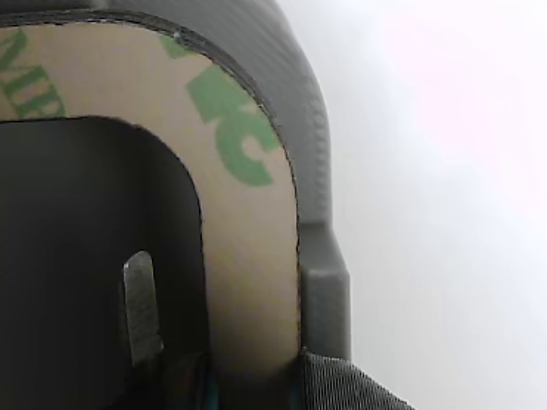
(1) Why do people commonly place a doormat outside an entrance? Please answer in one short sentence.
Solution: A doormat allows people to wipe dirt and moisture from their shoes before entering.
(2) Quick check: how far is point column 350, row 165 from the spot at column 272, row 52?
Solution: 2.5 inches
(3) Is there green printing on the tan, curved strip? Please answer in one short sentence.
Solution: Yes, there is green printing on the tan strip.
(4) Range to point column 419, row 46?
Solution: 8.0 inches
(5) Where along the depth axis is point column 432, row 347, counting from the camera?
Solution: 8.8 inches
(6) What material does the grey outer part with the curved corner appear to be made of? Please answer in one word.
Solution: Plastic
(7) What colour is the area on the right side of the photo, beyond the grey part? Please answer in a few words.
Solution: Mostly plain white
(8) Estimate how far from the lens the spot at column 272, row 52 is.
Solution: 6.0 inches
